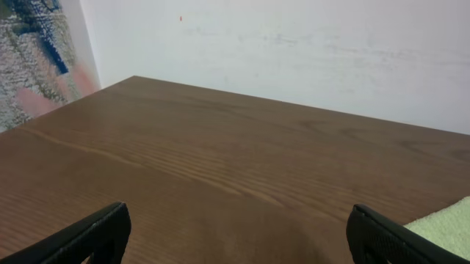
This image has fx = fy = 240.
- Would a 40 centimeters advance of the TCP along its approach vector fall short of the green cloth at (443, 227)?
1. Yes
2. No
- 2.
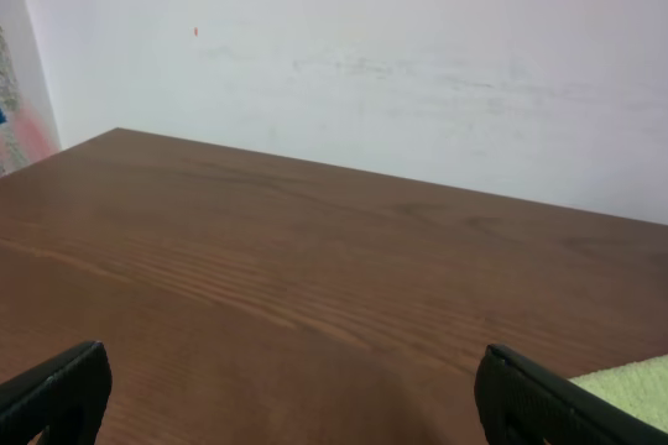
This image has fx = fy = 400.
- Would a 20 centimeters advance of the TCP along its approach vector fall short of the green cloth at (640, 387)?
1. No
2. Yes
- 1.
